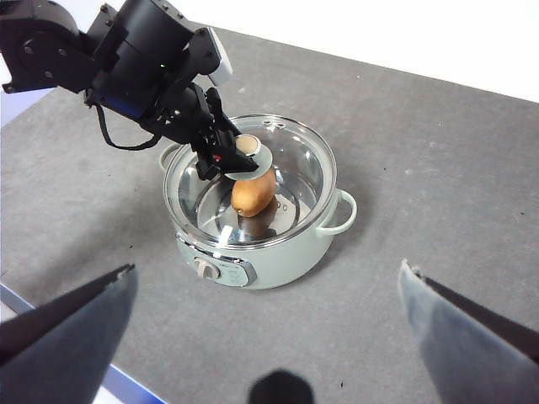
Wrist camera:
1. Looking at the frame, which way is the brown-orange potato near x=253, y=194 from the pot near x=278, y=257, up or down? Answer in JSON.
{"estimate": "up"}
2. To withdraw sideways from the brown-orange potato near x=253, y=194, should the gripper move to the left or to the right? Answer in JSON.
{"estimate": "right"}
